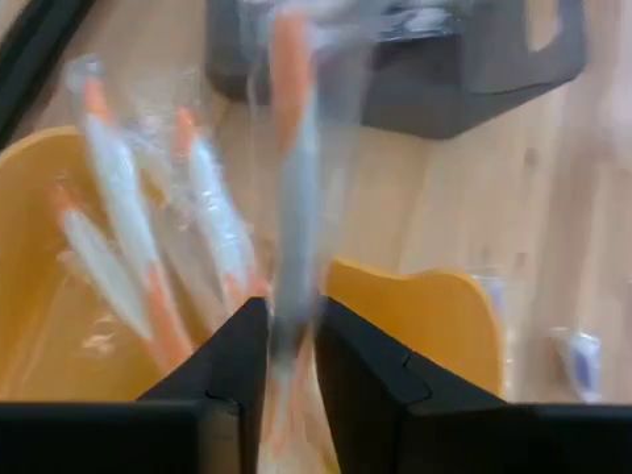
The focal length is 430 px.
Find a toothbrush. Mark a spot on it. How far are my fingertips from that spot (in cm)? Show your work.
Where the fingertips would meet: pixel (296, 315), depth: about 11.0 cm
Toothbrush: pixel (112, 159), depth: about 13.9 cm
Forward = object depth - fingertip depth = 13.9 - 11.0 = 2.9 cm
Right of the fingertips: about -5.7 cm
Down from the fingertips: about -4.5 cm
Total distance = sqrt(forward^2 + right^2 + down^2) = sqrt(2.9^2 + (-5.7)^2 + (-4.5)^2) = 7.8 cm
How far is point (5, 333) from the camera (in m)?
0.181
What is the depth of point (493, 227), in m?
0.273
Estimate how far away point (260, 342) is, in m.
0.078
